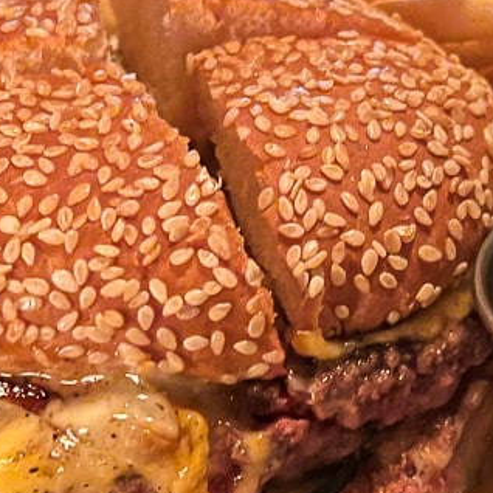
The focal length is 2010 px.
Question: depth of the burger patty at (340, 406)
Answer in a sentence.
Answer: It's 30.0 centimeters away.

Question: Estimate the distance between the camera and the melted cheese. Tell me briefly.
Answer: Depth: 28.3 centimeters.

